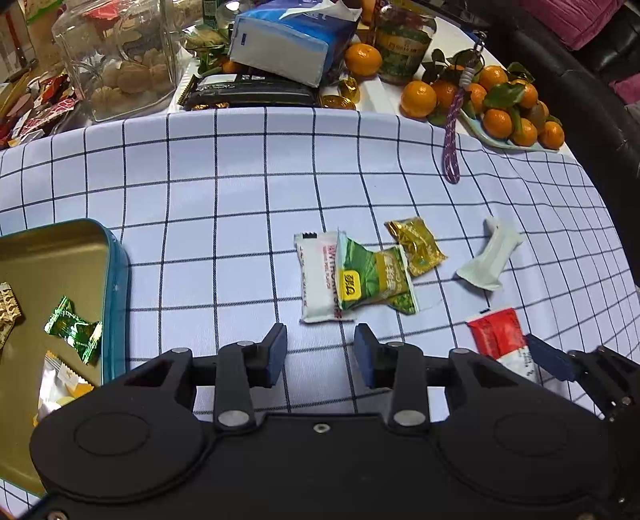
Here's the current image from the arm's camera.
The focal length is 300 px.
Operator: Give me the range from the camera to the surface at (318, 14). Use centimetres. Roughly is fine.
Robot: 24
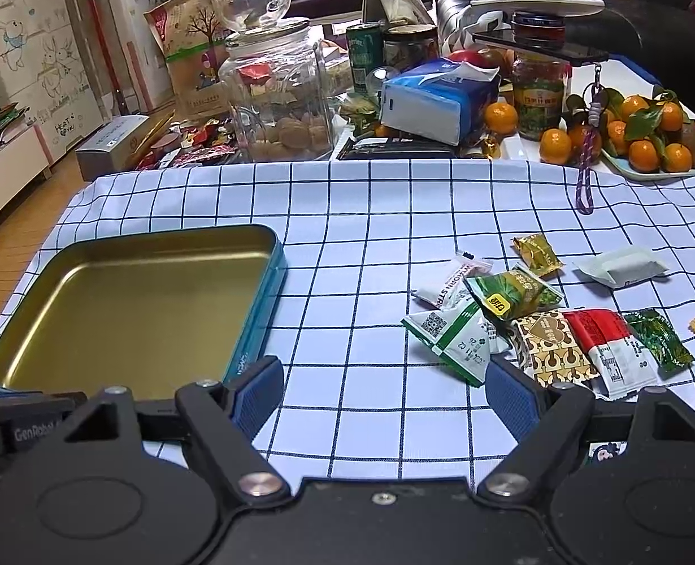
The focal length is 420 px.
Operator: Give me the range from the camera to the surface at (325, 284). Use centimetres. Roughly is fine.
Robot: 36
